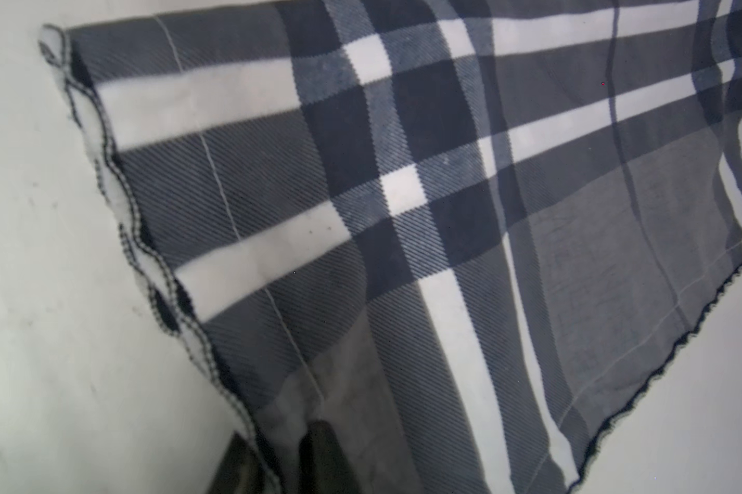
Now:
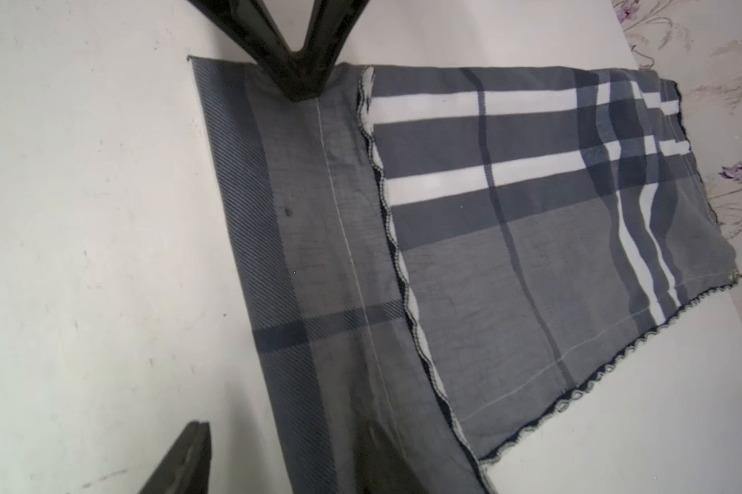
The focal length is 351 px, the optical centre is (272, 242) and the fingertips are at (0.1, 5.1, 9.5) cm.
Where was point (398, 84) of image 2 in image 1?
[540, 3]
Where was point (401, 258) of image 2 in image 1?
[546, 216]
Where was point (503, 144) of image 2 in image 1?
[626, 71]
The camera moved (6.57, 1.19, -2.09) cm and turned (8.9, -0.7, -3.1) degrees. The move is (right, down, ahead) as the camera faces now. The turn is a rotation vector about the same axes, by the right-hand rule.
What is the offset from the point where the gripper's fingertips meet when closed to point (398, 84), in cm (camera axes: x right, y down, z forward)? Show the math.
Same point in image 1: (540, 3)
Lens distortion: small
Corrected for the turn = (540, 3) rotated by (-8.9, 0.7, 3.1) degrees = (534, 87)
Shift in x = 534 - 398 = 136 px
Pixels from centre = 534 - 272 = 262 px
Depth = (focal length * move right - pixels from centre * move ahead) / shift = (351 * 6.57 - 262 * (-2.09)) / 136 = (2306.07 - (-547.58)) / 136 = 2853.65 / 136 = 21.0 cm
Right of the camera ≈ 7.5 cm
Down from the camera ≈ -8.8 cm
Offset = (right, down, depth) - fingertips = (7.5, -8.8, 21.0) - (0.1, 5.1, 9.5) = (7.4, -13.9, 11.5) cm
Between the fingers? no
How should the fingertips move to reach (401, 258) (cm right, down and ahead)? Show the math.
Same point in image 1: (546, 216)
Lens distortion: small
Corrected for the turn = (546, 216) rotated by (-8.9, 0.7, 3.1) degrees = (554, 286)
Shift in x = 554 - 401 = 153 px
Pixels from centre = 554 - 272 = 282 px
Depth = (focal length * move right - pixels from centre * move ahead) / shift = (351 * 6.57 - 282 * (-2.09)) / 153 = (2306.07 - (-589.38)) / 153 = 2895.45 / 153 = 18.9 cm
Right of the camera = (x - centre x) * depth / focal length = (401 - 272) * 18.9 / 351 = 6.9 cm
Down from the camera = (y - centre y) * depth / focal length = (258 - 242) * 18.9 / 351 = 0.9 cm
Offset = (right, down, depth) - fingertips = (6.9, 0.9, 18.9) - (0.1, 5.1, 9.5) = (6.8, -4.2, 9.4) cm
Between the fingers? no
